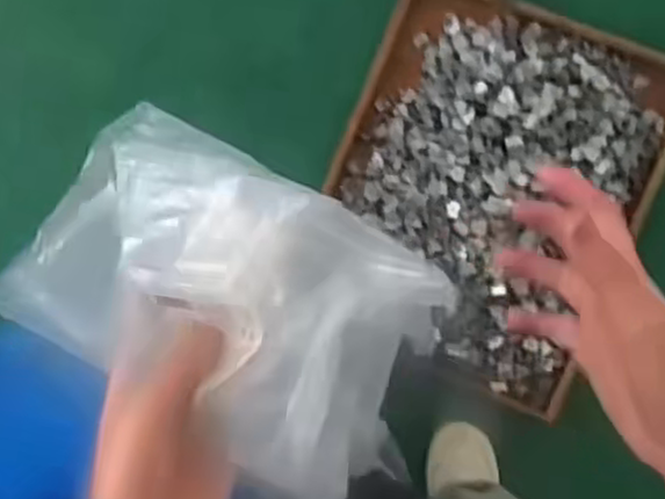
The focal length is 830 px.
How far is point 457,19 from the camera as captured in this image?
3.502 feet

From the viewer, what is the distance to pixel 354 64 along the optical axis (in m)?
1.181

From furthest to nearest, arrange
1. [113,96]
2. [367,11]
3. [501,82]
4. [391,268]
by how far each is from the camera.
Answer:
[113,96] > [367,11] > [501,82] > [391,268]

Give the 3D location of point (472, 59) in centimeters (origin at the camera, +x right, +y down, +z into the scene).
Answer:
(17.6, -24.0, 105.7)

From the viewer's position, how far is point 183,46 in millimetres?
1252

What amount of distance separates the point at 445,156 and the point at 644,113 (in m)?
0.250

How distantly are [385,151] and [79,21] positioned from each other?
563mm

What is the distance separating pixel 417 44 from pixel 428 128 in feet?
0.362

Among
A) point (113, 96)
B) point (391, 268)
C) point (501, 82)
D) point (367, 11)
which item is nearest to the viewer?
point (391, 268)

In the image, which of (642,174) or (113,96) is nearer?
(642,174)

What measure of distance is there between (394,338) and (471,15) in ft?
2.682

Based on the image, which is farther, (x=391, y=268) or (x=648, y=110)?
(x=648, y=110)

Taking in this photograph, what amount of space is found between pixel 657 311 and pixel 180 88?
3.413ft

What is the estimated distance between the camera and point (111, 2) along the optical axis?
50.10 inches

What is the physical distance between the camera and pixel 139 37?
1.270 metres

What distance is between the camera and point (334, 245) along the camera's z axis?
1.055ft

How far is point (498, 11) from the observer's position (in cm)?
106.4

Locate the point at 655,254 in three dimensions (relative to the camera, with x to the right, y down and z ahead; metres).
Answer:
(0.516, 0.008, 1.369)

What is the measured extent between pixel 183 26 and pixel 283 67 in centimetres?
17.4

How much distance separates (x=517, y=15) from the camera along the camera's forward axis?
1061mm

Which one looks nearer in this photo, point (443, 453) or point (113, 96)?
point (443, 453)

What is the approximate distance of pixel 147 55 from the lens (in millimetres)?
1273

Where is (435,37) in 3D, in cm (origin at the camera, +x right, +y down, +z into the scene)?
(13.3, -27.4, 107.9)
